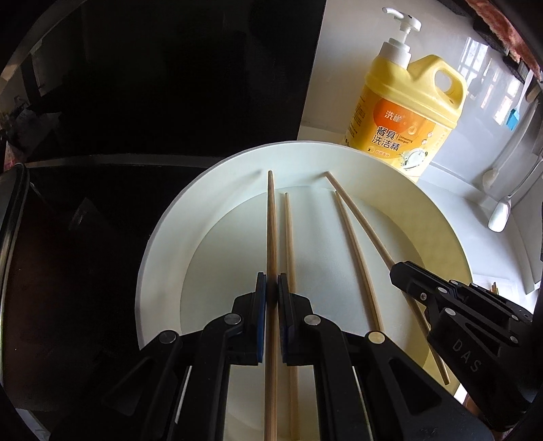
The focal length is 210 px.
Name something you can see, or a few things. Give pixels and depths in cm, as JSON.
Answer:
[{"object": "white plate", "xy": [238, 190], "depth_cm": 19.6}, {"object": "yellow dish-detergent jug", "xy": [404, 112], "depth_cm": 16.6}]

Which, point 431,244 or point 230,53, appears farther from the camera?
point 431,244

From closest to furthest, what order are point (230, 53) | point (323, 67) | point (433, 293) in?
point (433, 293)
point (230, 53)
point (323, 67)

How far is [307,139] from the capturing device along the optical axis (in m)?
0.30

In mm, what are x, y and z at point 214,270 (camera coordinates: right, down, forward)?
(-49, 37, 171)

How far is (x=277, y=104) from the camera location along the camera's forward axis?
19.8 centimetres

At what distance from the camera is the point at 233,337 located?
2.74 inches

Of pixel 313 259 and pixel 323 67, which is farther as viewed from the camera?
pixel 323 67

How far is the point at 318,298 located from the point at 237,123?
207 millimetres

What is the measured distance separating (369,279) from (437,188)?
0.31 m

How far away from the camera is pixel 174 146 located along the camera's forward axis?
25.3 cm

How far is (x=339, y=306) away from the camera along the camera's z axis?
16.6cm

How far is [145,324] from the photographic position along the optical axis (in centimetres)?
9.5

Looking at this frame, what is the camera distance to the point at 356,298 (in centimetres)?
17.1

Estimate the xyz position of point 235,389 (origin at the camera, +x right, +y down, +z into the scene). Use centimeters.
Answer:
(-2.7, 12.3, 12.2)

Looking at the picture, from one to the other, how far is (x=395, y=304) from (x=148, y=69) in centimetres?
37.0

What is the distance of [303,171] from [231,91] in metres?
0.12

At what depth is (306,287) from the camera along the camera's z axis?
0.566 feet
